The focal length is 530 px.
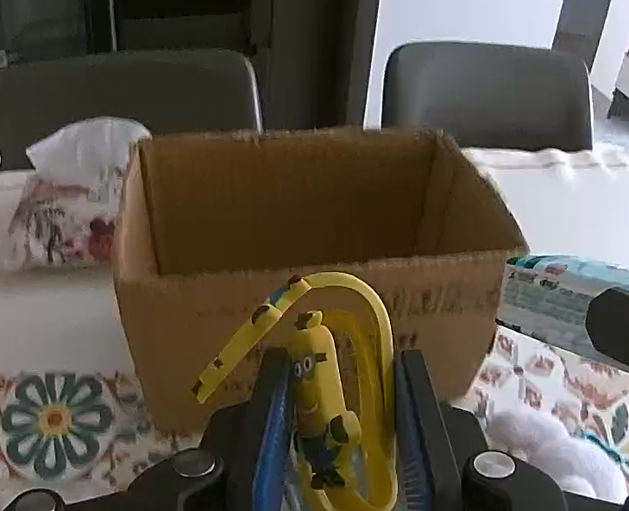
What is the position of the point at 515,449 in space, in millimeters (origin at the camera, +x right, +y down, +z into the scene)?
(135, 134, 326)

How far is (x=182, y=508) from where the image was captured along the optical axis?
0.069 metres

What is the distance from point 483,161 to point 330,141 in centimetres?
34.5

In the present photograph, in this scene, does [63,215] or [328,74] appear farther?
[328,74]

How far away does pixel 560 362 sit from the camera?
0.416 metres

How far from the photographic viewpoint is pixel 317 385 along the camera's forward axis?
0.350 feet

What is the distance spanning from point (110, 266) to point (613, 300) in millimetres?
440

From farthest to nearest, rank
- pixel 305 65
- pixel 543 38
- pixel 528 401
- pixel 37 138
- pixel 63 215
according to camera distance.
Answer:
pixel 305 65 > pixel 543 38 > pixel 37 138 > pixel 63 215 > pixel 528 401

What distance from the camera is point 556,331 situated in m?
0.144

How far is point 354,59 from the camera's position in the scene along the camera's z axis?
1408mm

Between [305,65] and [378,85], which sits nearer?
[378,85]

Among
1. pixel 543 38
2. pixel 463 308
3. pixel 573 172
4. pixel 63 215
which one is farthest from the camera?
pixel 543 38

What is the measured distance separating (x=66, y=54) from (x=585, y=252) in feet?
4.698

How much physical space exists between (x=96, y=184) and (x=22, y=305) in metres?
0.130

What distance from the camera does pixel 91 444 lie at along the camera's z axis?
338mm

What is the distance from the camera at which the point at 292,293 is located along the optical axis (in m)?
0.118

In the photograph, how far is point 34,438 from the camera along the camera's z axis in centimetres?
33.4

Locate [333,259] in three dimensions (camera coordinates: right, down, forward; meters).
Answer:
(0.016, 0.003, 0.454)

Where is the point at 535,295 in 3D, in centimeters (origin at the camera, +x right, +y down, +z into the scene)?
(6.6, 1.2, 14.9)

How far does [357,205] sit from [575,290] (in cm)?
28.6

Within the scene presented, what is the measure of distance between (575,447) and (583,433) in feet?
0.247

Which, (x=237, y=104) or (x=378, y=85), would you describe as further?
(x=378, y=85)

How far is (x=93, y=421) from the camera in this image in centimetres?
35.2
